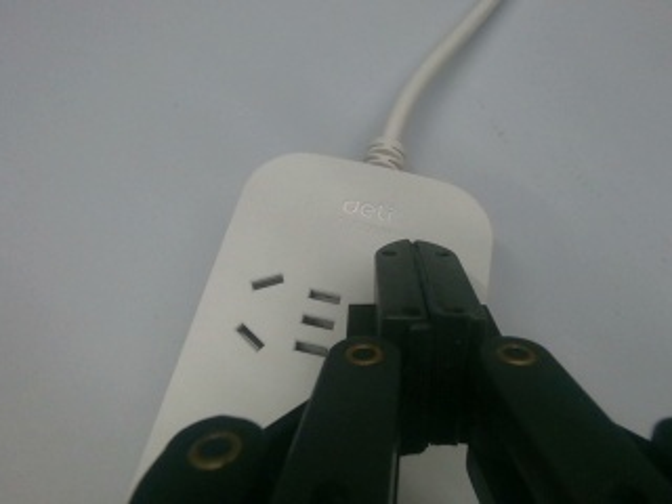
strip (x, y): 316,221
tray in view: false
